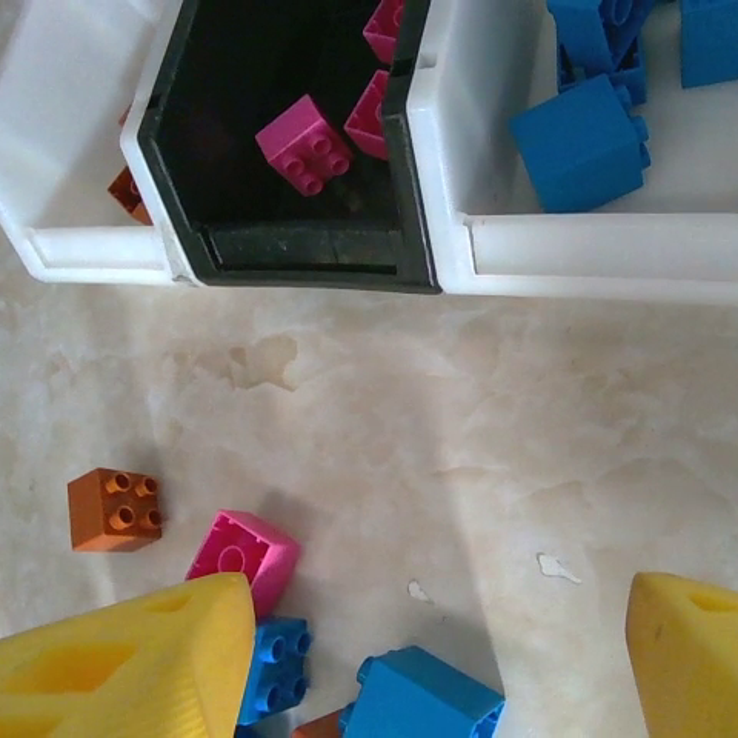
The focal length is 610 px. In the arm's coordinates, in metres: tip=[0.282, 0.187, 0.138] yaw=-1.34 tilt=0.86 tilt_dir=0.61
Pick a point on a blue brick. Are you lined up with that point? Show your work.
Blue brick: pixel (414, 695)
Spot straight below the gripper: (588, 590)
Gap right in the image ≈ -0.050 m
Gap up in the image ≈ -0.030 m
Image right, in the arm's axes = (cos(yaw), sin(yaw)) = (cos(-1.34), sin(-1.34)) = (0.229, -0.973)
Image up, in the arm's axes = (-sin(yaw), cos(yaw)) = (0.973, 0.229)
Move = gap right × image right + gap up × image up = -0.050 × (0.229, -0.973) + (-0.030) × (0.973, 0.229) = (-0.041, 0.042) m
New position = tip + move = (0.282, 0.187) + (-0.041, 0.042) = (0.241, 0.229) m
Length of the move = √((-0.041)² + 0.042²) = 0.059 m
Lined up (within 0.02 m)? 0.059 ≥ 0.02, so no
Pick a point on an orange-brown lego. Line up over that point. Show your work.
Orange-brown lego: pixel (114, 506)
Spot straight below the gripper: (588, 590)
Gap right in the image ≈ -0.196 m
Gap up in the image ≈ 0.035 m
Image right, in the arm's axes = (cos(yaw), sin(yaw)) = (cos(-1.34), sin(-1.34)) = (0.229, -0.973)
Image up, in the arm's axes = (-sin(yaw), cos(yaw)) = (0.973, 0.229)
Move = gap right × image right + gap up × image up = -0.196 × (0.229, -0.973) + 0.035 × (0.973, 0.229) = (-0.011, 0.199) m
New position = tip + move = (0.282, 0.187) + (-0.011, 0.199) = (0.271, 0.386) m
Length of the move = √((-0.011)² + 0.199²) = 0.199 m
Lined up before the move (within 0.02 m)? 0.199 ≥ 0.02, so no
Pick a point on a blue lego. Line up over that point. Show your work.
Blue lego: pixel (729, 39)
Spot straight below the gripper: (588, 590)
Gap right in the image ≈ 0.071 m
Gap up in the image ≈ 0.184 m
Image right, in the arm's axes = (cos(yaw), sin(yaw)) = (cos(-1.34), sin(-1.34)) = (0.229, -0.973)
Image up, in the arm's axes = (-sin(yaw), cos(yaw)) = (0.973, 0.229)
Move = gap right × image right + gap up × image up = 0.071 × (0.229, -0.973) + 0.184 × (0.973, 0.229) = (0.195, -0.027) m
New position = tip + move = (0.282, 0.187) + (0.195, -0.027) = (0.477, 0.160) m
Length of the move = √(0.195² + (-0.027)²) = 0.197 m
Lined up before the move (within 0.02 m)? 0.197 ≥ 0.02, so no
